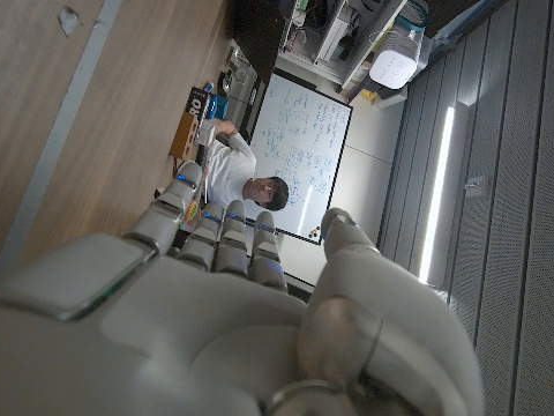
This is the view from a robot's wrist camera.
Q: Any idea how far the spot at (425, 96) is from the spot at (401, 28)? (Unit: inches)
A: 34.8 in.
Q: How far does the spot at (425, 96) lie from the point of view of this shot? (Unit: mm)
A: 2582 mm.
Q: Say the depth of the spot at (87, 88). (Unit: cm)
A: 22.2 cm.
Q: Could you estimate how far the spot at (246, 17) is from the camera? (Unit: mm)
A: 859 mm.
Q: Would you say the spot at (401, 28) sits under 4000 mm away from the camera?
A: Yes.
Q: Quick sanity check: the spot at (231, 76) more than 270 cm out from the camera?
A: No.
